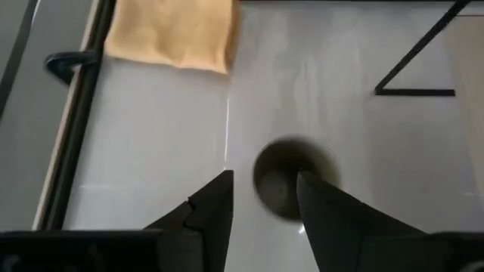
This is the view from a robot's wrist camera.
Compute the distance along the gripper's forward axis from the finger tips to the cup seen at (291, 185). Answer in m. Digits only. 0.195
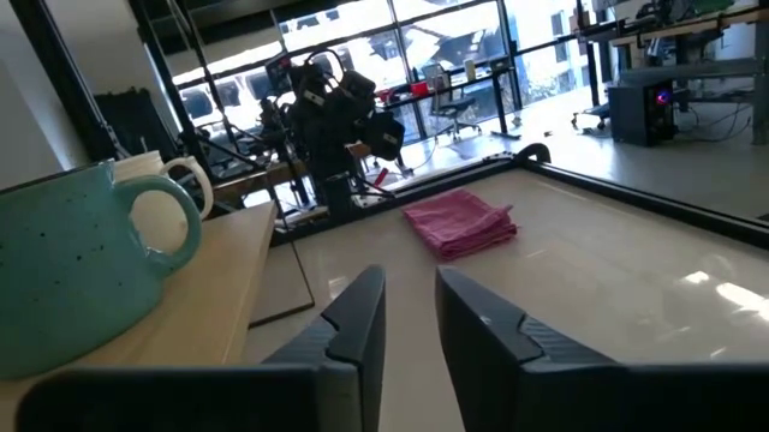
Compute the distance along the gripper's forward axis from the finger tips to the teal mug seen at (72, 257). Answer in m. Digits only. 0.084
